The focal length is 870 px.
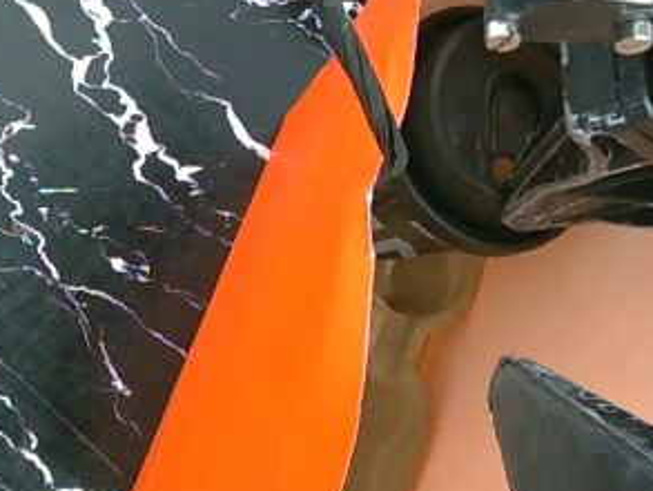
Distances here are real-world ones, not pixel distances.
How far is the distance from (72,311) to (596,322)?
8.80 inches

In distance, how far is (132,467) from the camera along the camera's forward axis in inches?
14.98

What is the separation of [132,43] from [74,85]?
38 mm

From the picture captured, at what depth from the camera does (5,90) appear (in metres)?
0.404

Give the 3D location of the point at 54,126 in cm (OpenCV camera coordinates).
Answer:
(-13.0, -5.7, 40.8)

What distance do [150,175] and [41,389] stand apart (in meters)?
0.114

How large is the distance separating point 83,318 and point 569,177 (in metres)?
0.237

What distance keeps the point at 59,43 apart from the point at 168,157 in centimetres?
7.8

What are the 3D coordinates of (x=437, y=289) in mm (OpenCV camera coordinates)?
(49, 20, 395)

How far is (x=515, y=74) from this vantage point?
309mm

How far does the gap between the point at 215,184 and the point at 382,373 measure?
124 mm

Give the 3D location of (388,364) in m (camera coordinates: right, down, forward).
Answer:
(0.027, 0.053, 0.389)

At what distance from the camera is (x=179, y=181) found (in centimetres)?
42.1

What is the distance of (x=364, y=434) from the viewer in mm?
383

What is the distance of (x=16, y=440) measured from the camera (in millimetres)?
367

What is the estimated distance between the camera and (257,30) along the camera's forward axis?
0.456 m

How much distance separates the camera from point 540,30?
5.27 inches

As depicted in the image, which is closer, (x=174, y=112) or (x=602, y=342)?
(x=602, y=342)

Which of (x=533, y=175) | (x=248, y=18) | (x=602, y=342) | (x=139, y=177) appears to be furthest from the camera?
(x=248, y=18)

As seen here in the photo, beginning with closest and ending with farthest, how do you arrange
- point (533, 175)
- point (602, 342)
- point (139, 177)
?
1. point (533, 175)
2. point (602, 342)
3. point (139, 177)

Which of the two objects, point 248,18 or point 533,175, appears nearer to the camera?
point 533,175

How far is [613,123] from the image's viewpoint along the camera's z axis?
0.171 m
